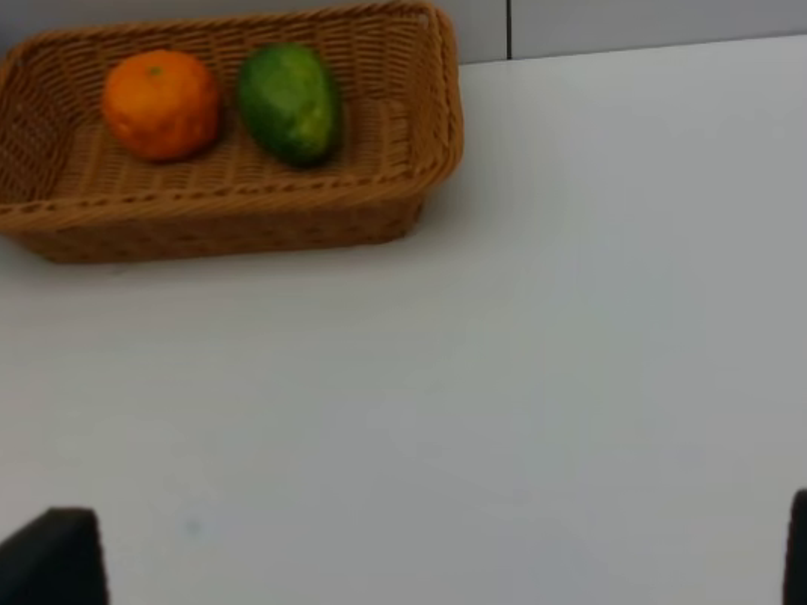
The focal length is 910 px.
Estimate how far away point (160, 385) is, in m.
0.48
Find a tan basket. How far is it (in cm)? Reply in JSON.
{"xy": [205, 227], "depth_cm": 50.2}
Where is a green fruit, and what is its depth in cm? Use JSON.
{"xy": [290, 100], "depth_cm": 55.6}
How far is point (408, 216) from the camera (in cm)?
50.8
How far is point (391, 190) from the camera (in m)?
0.47
